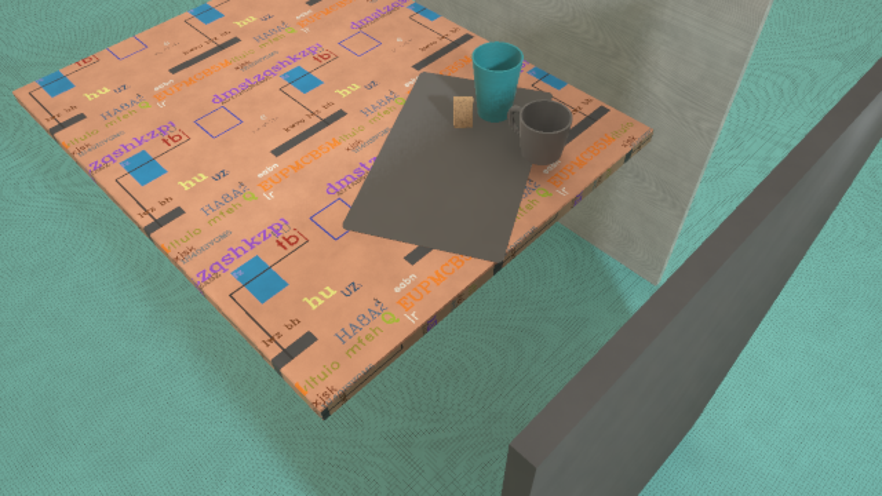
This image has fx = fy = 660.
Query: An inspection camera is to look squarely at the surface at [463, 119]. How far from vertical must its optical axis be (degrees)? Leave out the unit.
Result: 90
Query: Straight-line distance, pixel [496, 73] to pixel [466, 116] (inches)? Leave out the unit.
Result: 3.7
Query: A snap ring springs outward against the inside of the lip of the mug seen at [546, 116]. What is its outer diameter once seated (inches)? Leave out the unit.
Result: 3.0
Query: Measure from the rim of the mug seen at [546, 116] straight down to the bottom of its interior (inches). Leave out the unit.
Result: 2.6
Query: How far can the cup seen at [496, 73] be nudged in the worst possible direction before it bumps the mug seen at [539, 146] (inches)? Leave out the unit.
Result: 1.0
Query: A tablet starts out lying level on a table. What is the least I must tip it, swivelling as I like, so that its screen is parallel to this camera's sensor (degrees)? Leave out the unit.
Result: 39
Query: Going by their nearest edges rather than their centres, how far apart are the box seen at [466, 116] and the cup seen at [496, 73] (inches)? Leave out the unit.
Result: 0.6
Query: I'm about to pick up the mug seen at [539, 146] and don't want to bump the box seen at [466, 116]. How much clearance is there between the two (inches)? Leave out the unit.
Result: 2.3
